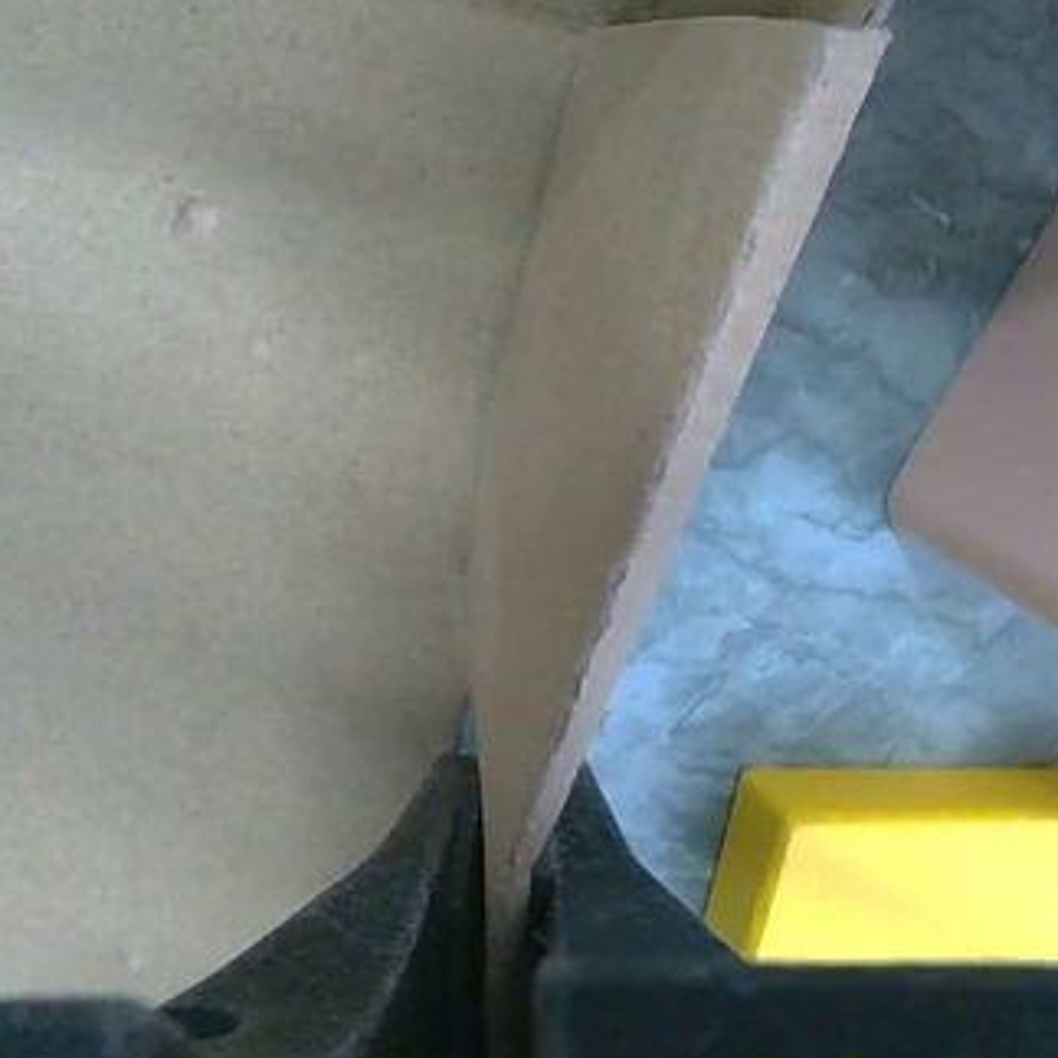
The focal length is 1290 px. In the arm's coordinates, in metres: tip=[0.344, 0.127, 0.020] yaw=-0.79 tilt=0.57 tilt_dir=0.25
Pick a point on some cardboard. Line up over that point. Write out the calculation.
Cardboard: pixel (106, 355)
Going straight down, the gripper lands at: (534, 750)
Gap right in the image ≈ -0.043 m
Gap up in the image ≈ 0.049 m
Image right, in the arm's axes = (cos(yaw), sin(yaw)) = (cos(-0.79), sin(-0.79)) = (0.704, -0.710)
Image up, in the arm's axes = (-sin(yaw), cos(yaw)) = (0.710, 0.704)
Move = gap right · image right + gap up · image up = -0.043 · (0.704, -0.710) + 0.049 · (0.710, 0.704) = (0.005, 0.065) m
Target = tip + move = (0.344, 0.127) + (0.005, 0.065) = (0.349, 0.192) m
Distance to move = √(0.005² + 0.065²) = 0.065 m
Lined up to begin with (within 0.02 m)? 0.065 ≥ 0.02, so no
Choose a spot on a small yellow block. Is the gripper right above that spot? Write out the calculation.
Small yellow block: pixel (850, 863)
Going straight down, the gripper lands at: (534, 750)
Gap right in the image ≈ 0.042 m
Gap up in the image ≈ -0.022 m
Image right, in the arm's axes = (cos(yaw), sin(yaw)) = (cos(-0.79), sin(-0.79)) = (0.704, -0.710)
Image up, in the arm's axes = (-sin(yaw), cos(yaw)) = (0.710, 0.704)
Move = gap right · image right + gap up · image up = 0.042 · (0.704, -0.710) + (-0.022) · (0.710, 0.704) = (0.014, -0.045) m
Target = tip + move = (0.344, 0.127) + (0.014, -0.045) = (0.358, 0.082) m
Distance to move = √(0.014² + (-0.045)²) = 0.047 m
Lined up (within 0.02 m)? 0.047 ≥ 0.02, so no
